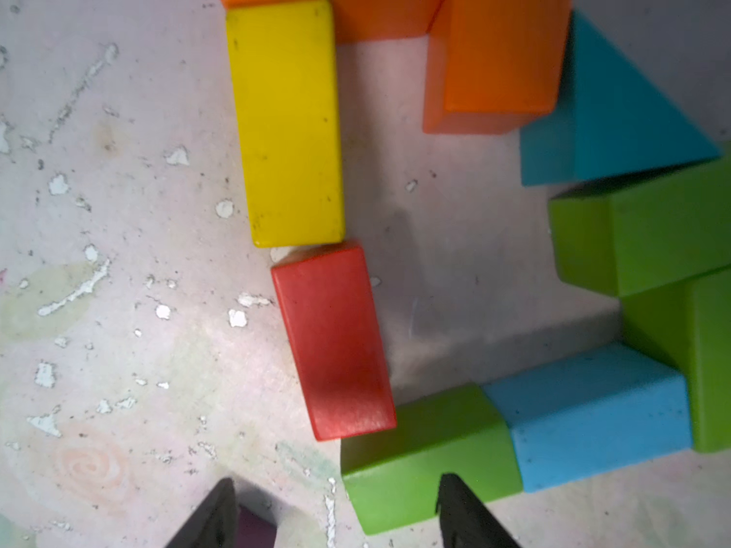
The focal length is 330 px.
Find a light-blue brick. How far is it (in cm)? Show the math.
Position in the image: (596, 410)
Endpoints: (512, 438), (686, 385)
Span in pixels = √((686 - 512)² + (438 - 385)²) = 182 px
True span ≈ 5.8 cm
Distance from the camera = focal length × true span / span in pixels = 330 × 5.8 / 182 = 10.5 cm
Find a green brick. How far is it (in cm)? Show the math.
Position in the image: (450, 434)
Endpoints: (344, 482), (509, 433)
Span in pixels = √((509 - 344)² + (482 - 433)²) = 172 px
True span ≈ 6.0 cm
Distance from the camera = focal length × true span / span in pixels = 330 × 6.0 / 172 = 11.5 cm
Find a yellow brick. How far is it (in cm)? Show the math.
Position in the image: (282, 39)
Endpoints: (239, 128), (338, 120)
Span in pixels = √((338 - 239)² + (128 - 120)²) = 99 px
True span ≈ 2.8 cm
Distance from the camera = focal length × true span / span in pixels = 330 × 2.8 / 99 = 9.3 cm
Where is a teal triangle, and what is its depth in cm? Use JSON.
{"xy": [616, 128], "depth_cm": 8.9}
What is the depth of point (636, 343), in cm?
12.5
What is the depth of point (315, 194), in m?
0.10
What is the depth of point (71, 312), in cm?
13.7
